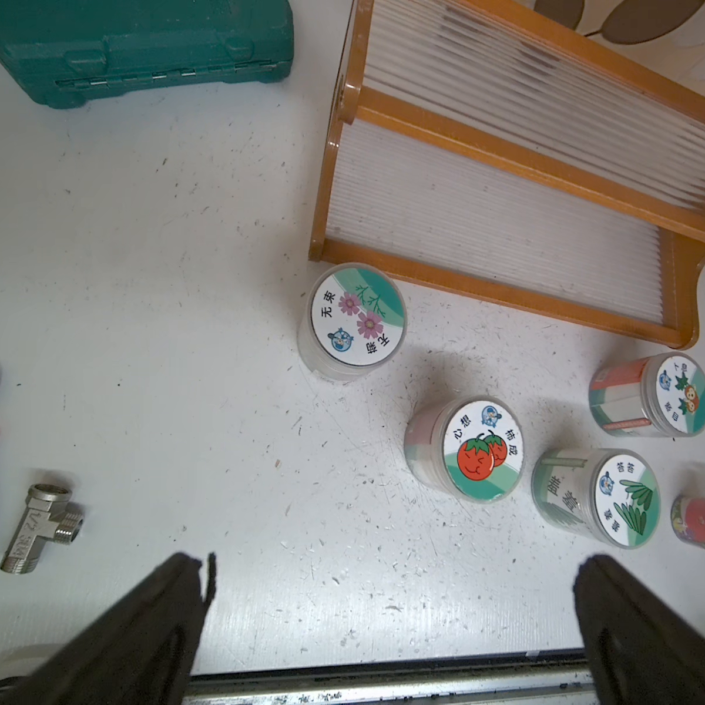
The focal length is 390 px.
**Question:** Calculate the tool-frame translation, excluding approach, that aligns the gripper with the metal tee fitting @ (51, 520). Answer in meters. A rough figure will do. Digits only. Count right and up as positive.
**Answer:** [-0.25, -0.14]

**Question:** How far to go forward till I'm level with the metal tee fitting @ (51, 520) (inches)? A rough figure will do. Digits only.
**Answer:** 5

